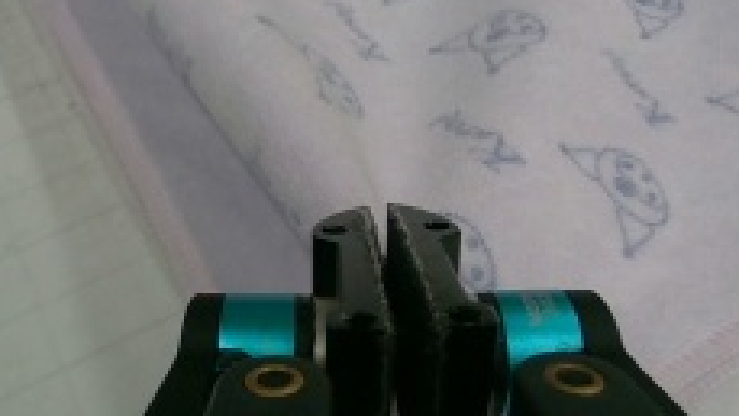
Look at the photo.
[request] how far away is the surface at column 427, row 385 from the camera in this shot
[reply] 85 mm.
[request] Compare the depth of the surface at column 182, row 230 and the surface at column 576, row 30. Which is farther?
[reply] The surface at column 576, row 30.
[request] Estimate depth: the surface at column 666, row 111.
[reply] 210 mm.
[request] Next, the distance between the surface at column 427, row 133 and the surface at column 479, row 185.
[reply] 22 mm.
[request] Give me the range from the camera to the surface at column 495, row 166.
[reply] 195 mm.
[request] Estimate the real-world distance between the surface at column 666, row 111 and the surface at column 182, row 230.
[reply] 141 mm.
[request] Tell me if the surface at column 427, row 133 is beyond 100 mm from the camera. (Y/N)
[reply] Y.
